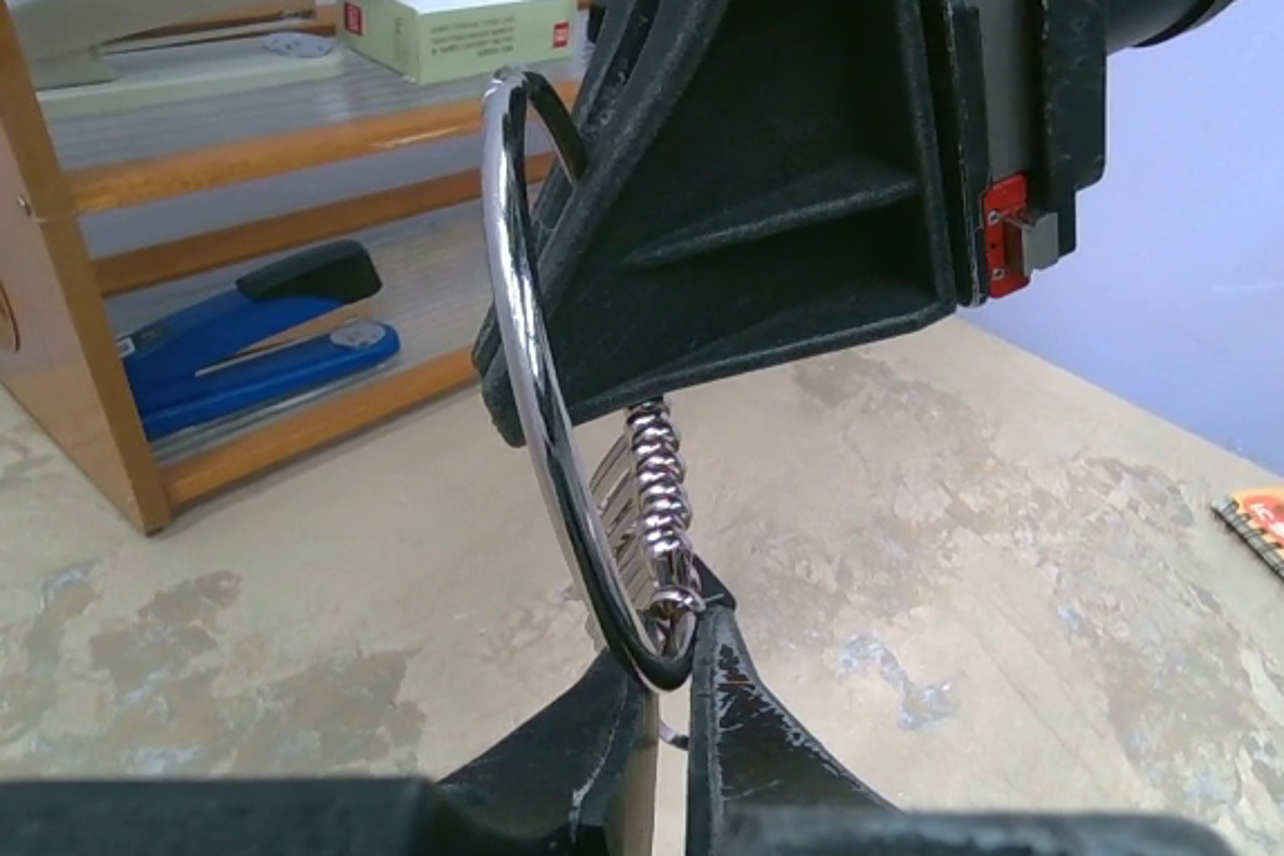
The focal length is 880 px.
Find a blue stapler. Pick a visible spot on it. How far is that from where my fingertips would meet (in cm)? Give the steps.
Where the fingertips would meet: at (680, 631), depth ≈ 14.8 cm
Blue stapler: at (191, 366), depth ≈ 41.1 cm
Forward = object depth - fingertip depth = 41.1 - 14.8 = 26.3 cm
Right of the fingertips ≈ -24.8 cm
Down from the fingertips ≈ -8.1 cm
Total distance = √(forward² + right² + down²) = √(26.3² + (-24.8)² + (-8.1)²) = 37.0 cm
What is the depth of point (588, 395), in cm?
14.8
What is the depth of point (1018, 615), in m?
0.452
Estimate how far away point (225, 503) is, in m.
0.401
